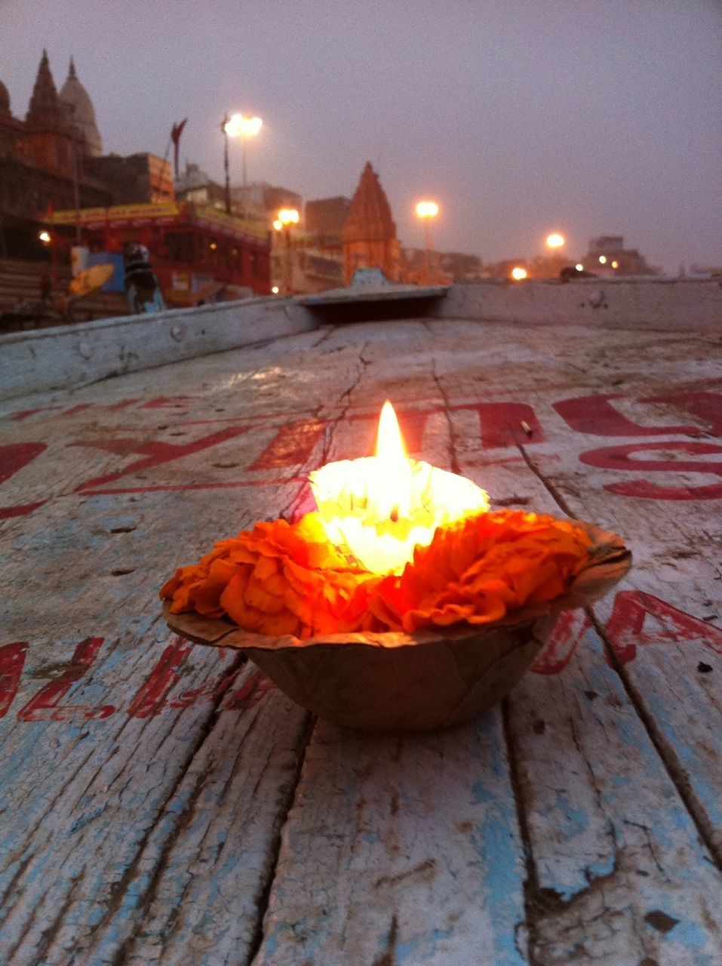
Measure longest side of the lit diya. A rough figure will do. Answer: close to 10 centimetres
So which is further, the red painted letter at (62, 688) or the lit diya? Answer: That's the red painted letter.
Distance, the lit diya at (392, 592) to the red painted letter at (62, 688)? A rough figure will do. Answer: 11 centimetres
